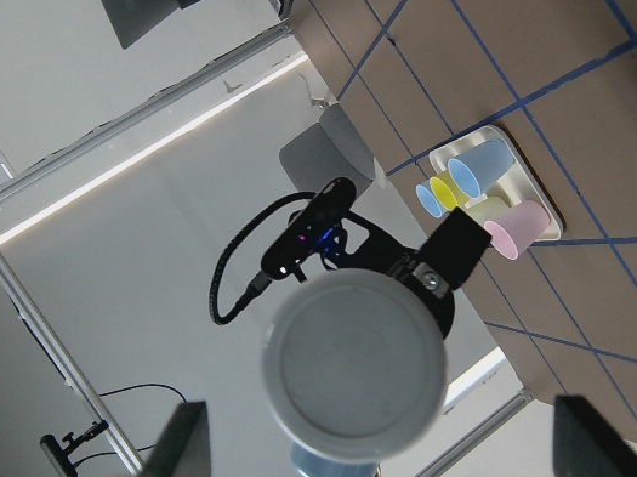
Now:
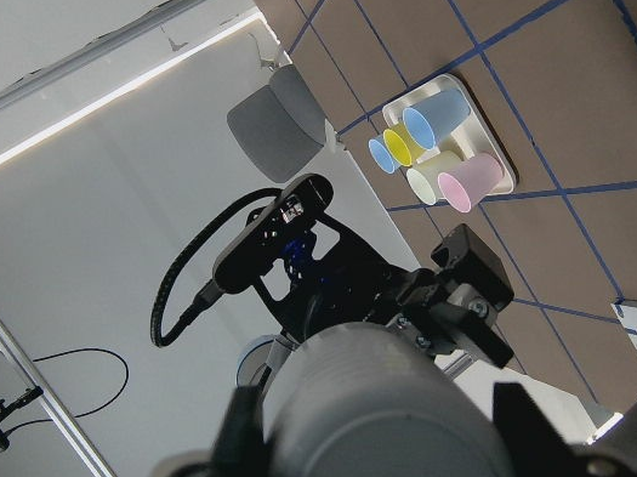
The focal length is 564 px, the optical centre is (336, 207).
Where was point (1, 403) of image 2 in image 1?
[70, 436]
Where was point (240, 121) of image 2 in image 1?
[292, 158]
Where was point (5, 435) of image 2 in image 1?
[73, 466]
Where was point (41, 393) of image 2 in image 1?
[107, 427]
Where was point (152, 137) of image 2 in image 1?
[208, 175]
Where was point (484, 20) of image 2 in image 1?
[525, 77]
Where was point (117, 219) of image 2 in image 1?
[176, 254]
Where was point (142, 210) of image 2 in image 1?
[199, 245]
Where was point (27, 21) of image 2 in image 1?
[94, 70]
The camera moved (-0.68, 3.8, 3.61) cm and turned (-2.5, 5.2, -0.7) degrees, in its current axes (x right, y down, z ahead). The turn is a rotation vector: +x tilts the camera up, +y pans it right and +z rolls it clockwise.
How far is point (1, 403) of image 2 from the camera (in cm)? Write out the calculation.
Match in image 1: (70, 436)
Lens distortion: small
With the camera's turn undone = (70, 436) rotated by (2.5, -5.2, 0.7) degrees = (7, 414)
Parallax in y = 414 - 403 = 11 px
Pixels from centre = 414 - 207 = 207 px
Depth = (focal length × move down - pixels from centre × move ahead) / parallax = (564 × 3.8 - 207 × 3.61) / 11 = (2143.2 - 747.27) / 11 = 1395.93 / 11 = 126.9 cm
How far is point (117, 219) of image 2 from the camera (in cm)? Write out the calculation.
Match in image 1: (176, 254)
Lens distortion: small
With the camera's turn undone = (176, 254) rotated by (2.5, -5.2, 0.7) degrees = (119, 228)
Parallax in y = 228 - 219 = 9 px, too small to triangulate
Estimated depth ≈ 241.1 cm
